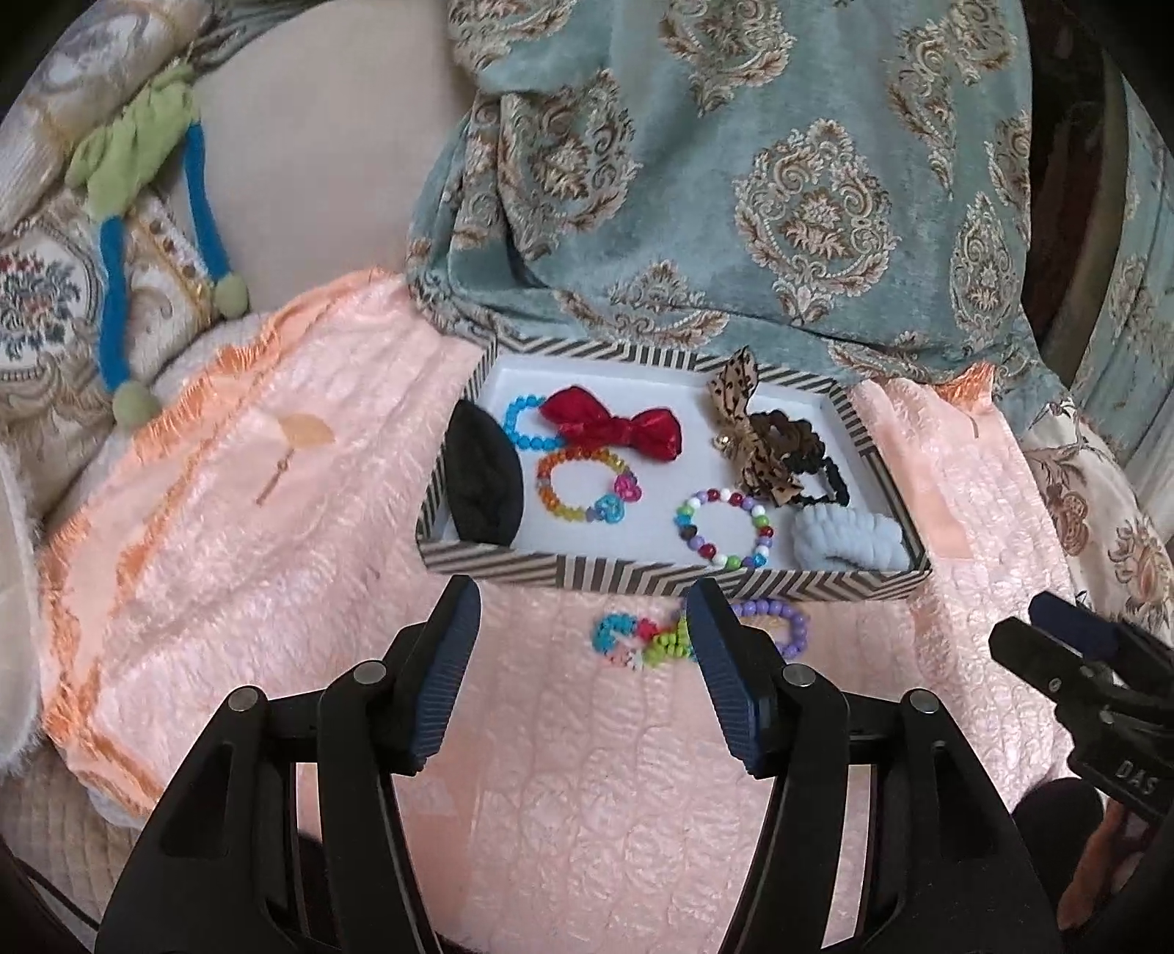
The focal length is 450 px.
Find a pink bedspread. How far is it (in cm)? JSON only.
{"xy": [585, 809], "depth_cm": 17.0}
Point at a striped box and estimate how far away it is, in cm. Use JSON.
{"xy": [596, 574], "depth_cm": 23.7}
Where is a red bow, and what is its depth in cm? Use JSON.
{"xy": [577, 412], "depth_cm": 33.3}
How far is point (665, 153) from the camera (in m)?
0.39
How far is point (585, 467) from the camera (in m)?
0.32
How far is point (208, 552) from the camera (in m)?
0.24
